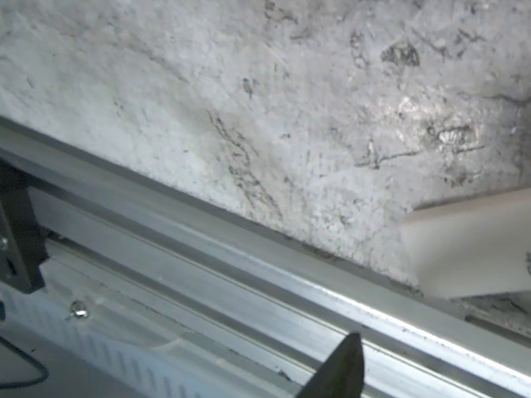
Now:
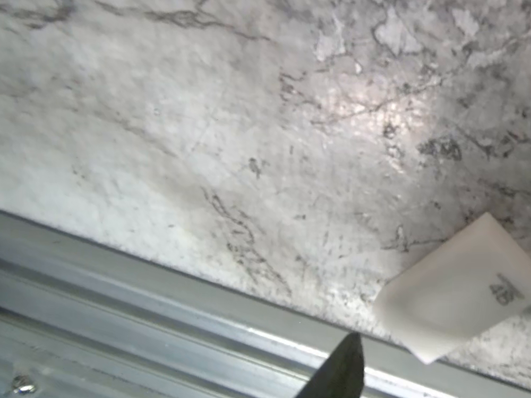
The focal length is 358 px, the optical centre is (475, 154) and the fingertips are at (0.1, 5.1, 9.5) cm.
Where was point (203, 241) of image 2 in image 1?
[210, 165]
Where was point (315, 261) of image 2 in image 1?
[300, 182]
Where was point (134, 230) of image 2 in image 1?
[158, 157]
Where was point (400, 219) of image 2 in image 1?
[370, 133]
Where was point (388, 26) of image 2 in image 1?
out of view
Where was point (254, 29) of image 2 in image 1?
out of view
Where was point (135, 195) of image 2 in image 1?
[158, 122]
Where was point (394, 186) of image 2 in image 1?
[362, 98]
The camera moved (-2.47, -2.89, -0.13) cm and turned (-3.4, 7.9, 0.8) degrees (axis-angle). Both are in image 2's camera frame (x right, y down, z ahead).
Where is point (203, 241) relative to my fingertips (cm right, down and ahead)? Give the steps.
Match in image 1: (210, 165)
Lens distortion: small
Without the rotation = (210, 165) rotated by (3.4, -7.9, -0.8) degrees = (125, 148)
Shift in y = 148 − 241 = -93 px
Pixels from centre = 148 − 154 = -6 px
Depth = (focal length × move down − pixels from centre × move ahead) ÷ shift = (358 × (-2.89) − (-6) × (-0.13)) ÷ (-93) = (-1034.62 − 0.78) ÷ (-93) = -1035.4 ÷ (-93) = 11.1 cm
Right of the camera = (x − centre x) × depth ÷ focal length = (203 − 475) × 11.1 ÷ 358 = -8.4 cm
Down from the camera = (y − centre y) × depth ÷ focal length = (241 − 154) × 11.1 ÷ 358 = 2.7 cm
From the fingertips = (right, down, depth) − fingertips = (-8.4, 2.7, 11.1) − (0.1, 5.1, 9.5) = (-8.5, -2.4, 1.6) cm
Is that point where the fingertips would close? no
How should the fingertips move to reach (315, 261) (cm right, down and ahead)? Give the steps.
Match in image 1: (300, 182)
Lens distortion: small
Without the rotation = (300, 182) rotated by (3.4, -7.9, -0.8) degrees = (235, 165)
Shift in y = 165 − 261 = -96 px
Pixels from centre = 165 − 154 = 11 px
Depth = (focal length × move down − pixels from centre × move ahead) ÷ shift = (358 × (-2.89) − 11 × (-0.13)) ÷ (-96) = (-1034.62 − (-1.43)) ÷ (-96) = -1033.19 ÷ (-96) = 10.8 cm
Right of the camera ≈ -4.8 cm
Down from the camera ≈ 3.0 cm
From the fingertips = (right, down, depth) − fingertips = (-4.8, 3.0, 10.8) − (0.1, 5.1, 9.5) = (-4.9, -2.1, 1.3) cm
Is that point where the fingertips would close? no
